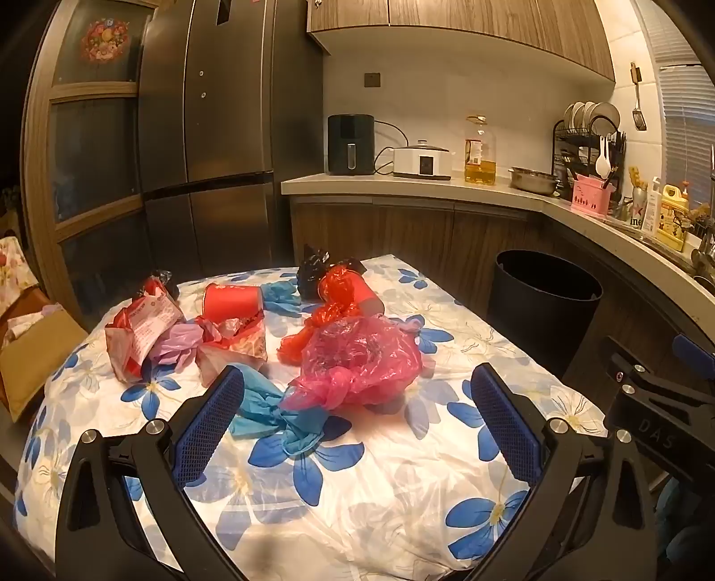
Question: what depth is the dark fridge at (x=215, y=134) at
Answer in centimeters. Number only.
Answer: 78.5

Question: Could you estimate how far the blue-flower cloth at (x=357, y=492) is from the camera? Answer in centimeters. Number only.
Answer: 19.0

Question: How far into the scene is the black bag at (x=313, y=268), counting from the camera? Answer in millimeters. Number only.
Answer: 434

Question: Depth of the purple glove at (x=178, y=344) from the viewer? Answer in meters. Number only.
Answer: 0.300

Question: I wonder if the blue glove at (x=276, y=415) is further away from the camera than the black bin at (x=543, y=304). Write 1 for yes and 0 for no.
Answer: 0

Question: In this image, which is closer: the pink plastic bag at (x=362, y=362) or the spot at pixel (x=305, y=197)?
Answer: pink plastic bag at (x=362, y=362)

